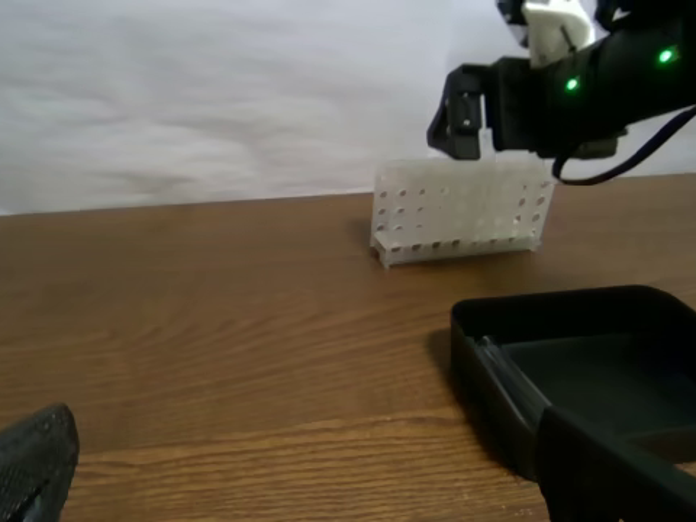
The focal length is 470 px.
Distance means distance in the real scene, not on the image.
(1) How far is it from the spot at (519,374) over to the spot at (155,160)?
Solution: 0.472 m
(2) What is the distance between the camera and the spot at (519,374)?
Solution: 0.356 m
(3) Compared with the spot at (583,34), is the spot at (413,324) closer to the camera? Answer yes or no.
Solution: No
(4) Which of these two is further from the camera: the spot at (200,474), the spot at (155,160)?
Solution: The spot at (155,160)
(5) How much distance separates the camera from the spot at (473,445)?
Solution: 0.304 m
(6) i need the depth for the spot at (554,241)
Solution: 0.558 m
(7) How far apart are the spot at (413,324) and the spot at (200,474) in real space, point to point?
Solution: 0.212 m
